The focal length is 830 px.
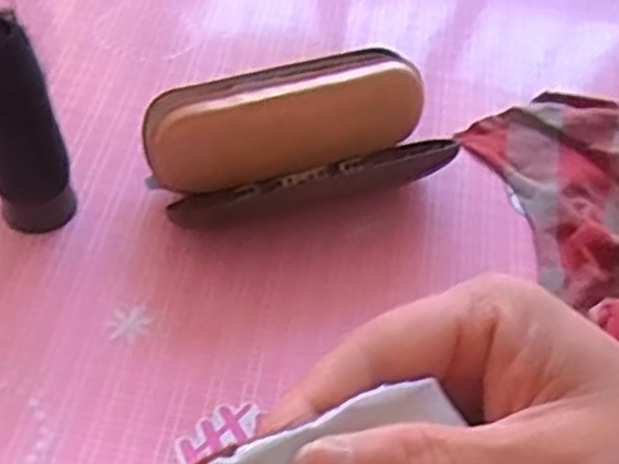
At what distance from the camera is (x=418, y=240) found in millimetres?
449

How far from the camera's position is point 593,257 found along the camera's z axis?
0.442m

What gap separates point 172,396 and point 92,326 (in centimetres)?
5.5

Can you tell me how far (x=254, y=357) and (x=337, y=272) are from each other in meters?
0.067

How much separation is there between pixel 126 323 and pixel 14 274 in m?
0.065

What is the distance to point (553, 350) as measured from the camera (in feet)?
0.618

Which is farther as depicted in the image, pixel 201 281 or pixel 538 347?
pixel 201 281

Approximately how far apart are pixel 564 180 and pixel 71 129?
28.6 centimetres

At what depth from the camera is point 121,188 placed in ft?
1.465

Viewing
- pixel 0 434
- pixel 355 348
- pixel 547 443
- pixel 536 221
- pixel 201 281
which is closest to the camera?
pixel 547 443

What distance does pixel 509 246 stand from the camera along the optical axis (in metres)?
0.452

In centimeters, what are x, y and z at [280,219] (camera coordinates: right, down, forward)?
(-1.6, -0.7, 44.7)

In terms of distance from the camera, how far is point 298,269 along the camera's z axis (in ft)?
1.419

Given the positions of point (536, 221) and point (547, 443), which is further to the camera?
point (536, 221)

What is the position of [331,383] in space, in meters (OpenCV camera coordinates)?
(0.005, 0.034, 0.184)

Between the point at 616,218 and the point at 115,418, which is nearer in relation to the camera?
the point at 115,418

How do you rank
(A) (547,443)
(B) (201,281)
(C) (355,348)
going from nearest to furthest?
(A) (547,443)
(C) (355,348)
(B) (201,281)

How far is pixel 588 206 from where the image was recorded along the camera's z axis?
0.469 metres

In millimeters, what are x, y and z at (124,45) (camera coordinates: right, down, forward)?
(-118, -119, 526)

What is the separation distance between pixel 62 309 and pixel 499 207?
0.795 ft

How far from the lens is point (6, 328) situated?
0.394 m

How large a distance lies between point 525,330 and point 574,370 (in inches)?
0.53

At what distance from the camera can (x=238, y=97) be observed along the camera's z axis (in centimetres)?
42.6
